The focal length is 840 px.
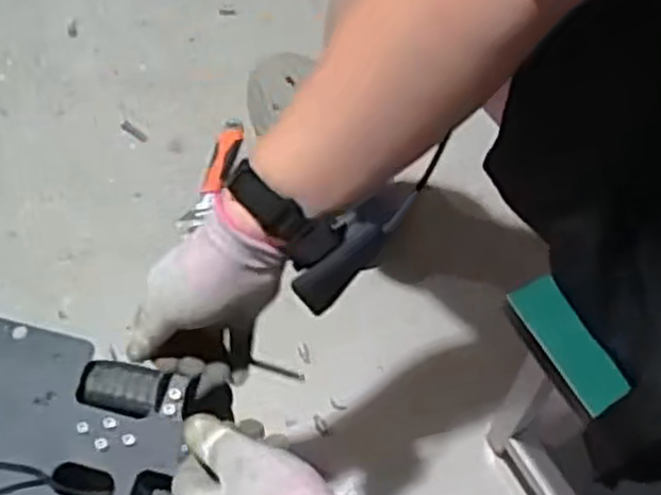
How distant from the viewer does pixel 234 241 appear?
0.56 m

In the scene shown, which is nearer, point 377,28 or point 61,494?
point 377,28

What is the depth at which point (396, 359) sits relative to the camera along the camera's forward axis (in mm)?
953

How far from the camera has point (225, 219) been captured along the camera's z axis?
562 mm

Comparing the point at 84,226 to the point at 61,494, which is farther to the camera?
the point at 84,226

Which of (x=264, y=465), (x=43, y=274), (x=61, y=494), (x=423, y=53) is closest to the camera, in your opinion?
(x=264, y=465)

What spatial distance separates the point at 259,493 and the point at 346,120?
0.732ft

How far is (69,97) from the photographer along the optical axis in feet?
3.77

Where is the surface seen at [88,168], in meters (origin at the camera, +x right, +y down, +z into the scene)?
(-0.312, -0.101, 1.092)

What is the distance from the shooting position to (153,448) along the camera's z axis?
2.427 feet

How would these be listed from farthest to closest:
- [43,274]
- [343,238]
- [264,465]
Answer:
[43,274], [343,238], [264,465]

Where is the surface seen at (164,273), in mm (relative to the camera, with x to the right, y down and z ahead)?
(-113, 18, 573)

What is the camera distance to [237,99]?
3.708 feet

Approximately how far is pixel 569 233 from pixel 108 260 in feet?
2.02

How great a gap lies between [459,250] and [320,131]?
1.728 feet

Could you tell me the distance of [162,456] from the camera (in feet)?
2.42

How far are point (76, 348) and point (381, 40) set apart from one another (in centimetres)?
46.3

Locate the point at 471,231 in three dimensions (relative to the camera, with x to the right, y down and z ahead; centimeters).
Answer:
(17.0, -1.9, 101.4)

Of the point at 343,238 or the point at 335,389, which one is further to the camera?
the point at 335,389

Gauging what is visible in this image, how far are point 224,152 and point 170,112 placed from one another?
0.380 feet

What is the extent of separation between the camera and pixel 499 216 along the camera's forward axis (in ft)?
3.30

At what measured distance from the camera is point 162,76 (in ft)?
3.79

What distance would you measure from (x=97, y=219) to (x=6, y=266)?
0.401 feet
